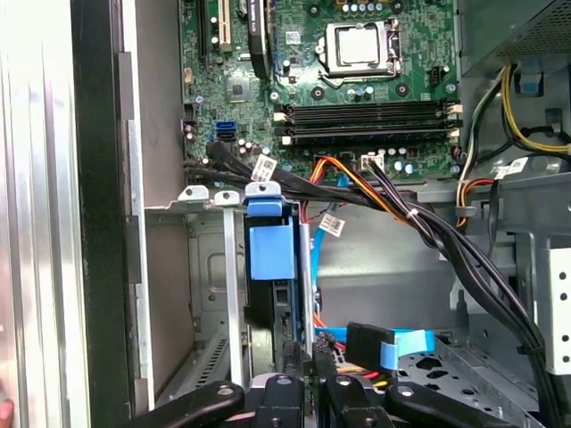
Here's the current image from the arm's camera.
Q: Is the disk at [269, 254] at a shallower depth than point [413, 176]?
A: yes
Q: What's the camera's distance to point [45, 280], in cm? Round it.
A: 33 centimeters
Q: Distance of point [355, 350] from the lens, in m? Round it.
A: 0.12 meters
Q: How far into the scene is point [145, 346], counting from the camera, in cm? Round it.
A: 16 centimeters
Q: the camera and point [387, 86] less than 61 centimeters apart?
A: yes
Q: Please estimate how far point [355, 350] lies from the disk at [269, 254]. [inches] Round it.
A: 3 inches
